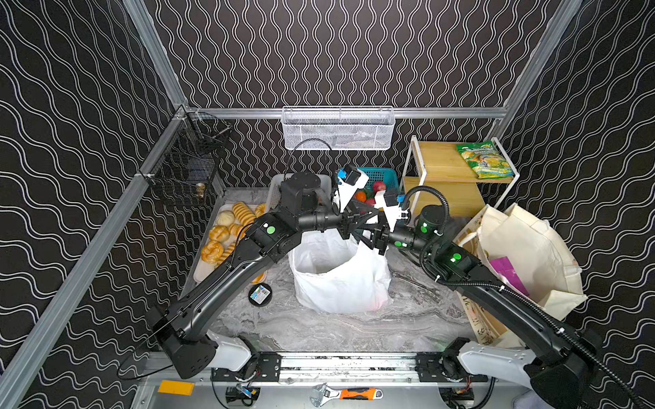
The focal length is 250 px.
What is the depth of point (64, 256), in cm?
52.2
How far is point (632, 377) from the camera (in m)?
0.55
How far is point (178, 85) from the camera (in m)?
0.88
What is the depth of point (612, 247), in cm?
58.7
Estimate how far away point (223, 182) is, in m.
1.24
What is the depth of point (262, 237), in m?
0.46
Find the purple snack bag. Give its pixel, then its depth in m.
(503, 265), 0.805 m
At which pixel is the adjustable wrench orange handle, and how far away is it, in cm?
(320, 395), 71.5 cm
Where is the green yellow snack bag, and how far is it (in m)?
(487, 162), 0.800 m
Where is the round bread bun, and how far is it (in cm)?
(214, 251), 96.4 cm
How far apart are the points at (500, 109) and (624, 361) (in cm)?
81.7
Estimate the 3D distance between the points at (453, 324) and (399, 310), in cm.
17.9
